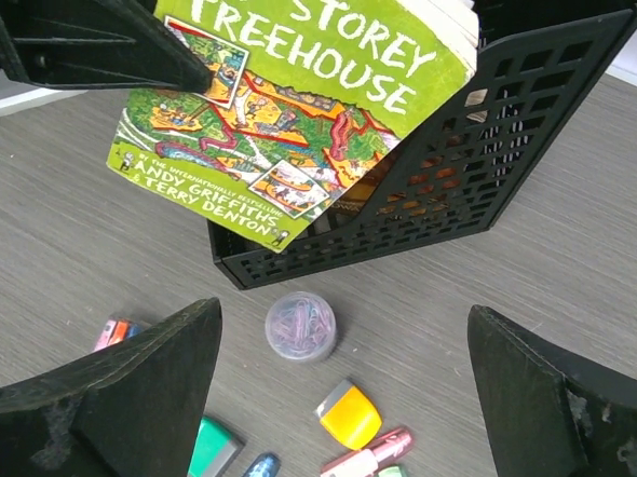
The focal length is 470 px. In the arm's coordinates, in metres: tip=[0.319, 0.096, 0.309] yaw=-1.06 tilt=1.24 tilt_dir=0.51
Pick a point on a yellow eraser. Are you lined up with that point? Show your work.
Yellow eraser: pixel (346, 412)
Where the gripper would land if lowered straight down: (351, 390)
Error right in the picture: about -0.005 m
Error up in the picture: about -0.019 m
Picture right, in the arm's axes = (cos(yaw), sin(yaw)) = (cos(-1.06), sin(-1.06)) = (0.489, -0.872)
Picture up, in the arm's axes = (-sin(yaw), cos(yaw)) = (0.872, 0.489)
Move = error right * picture right + error up * picture up = -0.005 * (0.489, -0.872) + (-0.019) * (0.872, 0.489) = (-0.019, -0.005) m
Target = tip + move = (0.319, 0.096) + (-0.019, -0.005) = (0.300, 0.091) m
Distance to move = sqrt((-0.019)^2 + (-0.005)^2) = 0.01965 m
Lined up (within 0.02 m)? 0.01965 < 0.02, so yes
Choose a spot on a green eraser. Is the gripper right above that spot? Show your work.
Green eraser: pixel (218, 447)
Where the gripper would land if lowered straight down: (351, 390)
Error right in the picture: about -0.113 m
Error up in the picture: about -0.047 m
Picture right, in the arm's axes = (cos(yaw), sin(yaw)) = (cos(-1.06), sin(-1.06)) = (0.489, -0.872)
Picture up, in the arm's axes = (-sin(yaw), cos(yaw)) = (0.872, 0.489)
Move = error right * picture right + error up * picture up = -0.113 * (0.489, -0.872) + (-0.047) * (0.872, 0.489) = (-0.096, 0.076) m
Target = tip + move = (0.319, 0.096) + (-0.096, 0.076) = (0.223, 0.172) m
Distance to move = sqrt((-0.096)^2 + 0.076^2) = 0.122 m
Lined up (within 0.02 m)? 0.122 >= 0.02, so no
